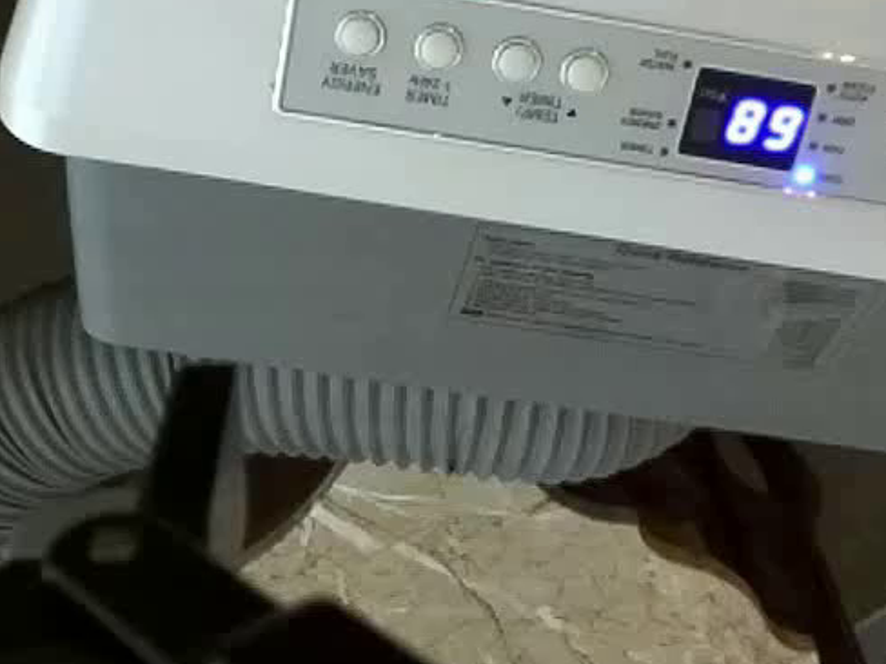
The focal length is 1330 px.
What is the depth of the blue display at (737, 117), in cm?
44.7
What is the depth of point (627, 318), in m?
0.518
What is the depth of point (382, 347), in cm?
54.3
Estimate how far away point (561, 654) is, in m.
0.972
